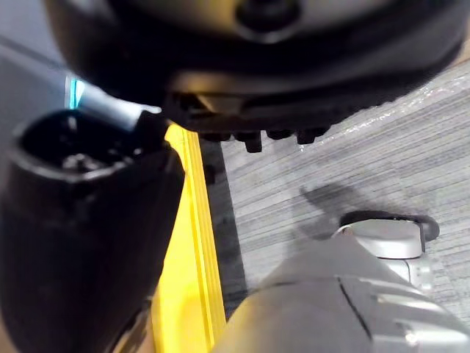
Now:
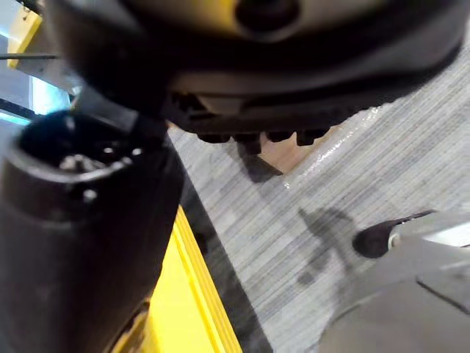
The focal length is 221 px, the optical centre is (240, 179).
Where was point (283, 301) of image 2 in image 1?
[263, 245]
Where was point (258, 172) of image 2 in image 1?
hidden
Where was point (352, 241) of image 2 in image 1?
[341, 217]
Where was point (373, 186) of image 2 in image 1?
[383, 175]
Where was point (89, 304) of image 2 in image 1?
on the gripper
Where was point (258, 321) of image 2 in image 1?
[238, 253]
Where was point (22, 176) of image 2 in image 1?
on the gripper
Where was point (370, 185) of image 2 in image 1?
[381, 174]
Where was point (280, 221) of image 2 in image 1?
[284, 180]
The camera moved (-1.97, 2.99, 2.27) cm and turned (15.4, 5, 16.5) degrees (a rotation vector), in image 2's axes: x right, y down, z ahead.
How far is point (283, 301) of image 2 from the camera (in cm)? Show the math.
Same point in image 1: (263, 245)
Lens distortion: small
Corrected for the turn = (263, 245) rotated by (-15.4, -5, -16.5) degrees = (274, 307)
Disparity in x = 274 - 283 = -9 px, too small to triangulate
Depth ≈ 59.9 cm
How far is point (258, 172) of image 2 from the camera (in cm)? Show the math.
Same point in image 1: hidden, so can't triangulate
Depth ≈ 71.5 cm
